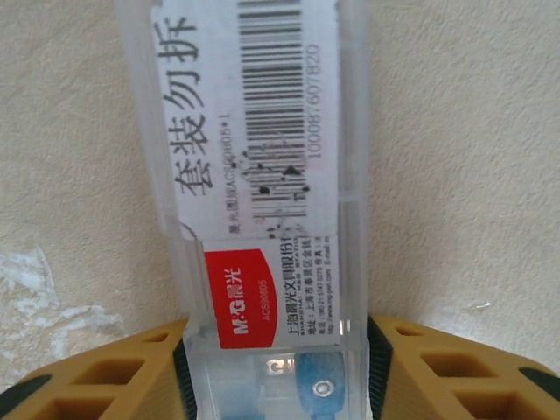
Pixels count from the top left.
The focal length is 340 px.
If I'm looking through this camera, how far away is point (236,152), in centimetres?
6.0 cm or so.
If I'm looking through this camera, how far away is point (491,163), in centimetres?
7.6 cm or so.
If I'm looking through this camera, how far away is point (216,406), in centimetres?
8.4 cm or so.
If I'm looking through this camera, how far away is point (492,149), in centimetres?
7.5 cm or so.
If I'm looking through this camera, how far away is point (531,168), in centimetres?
7.6 cm or so.
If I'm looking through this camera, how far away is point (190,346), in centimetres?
8.1 cm or so.
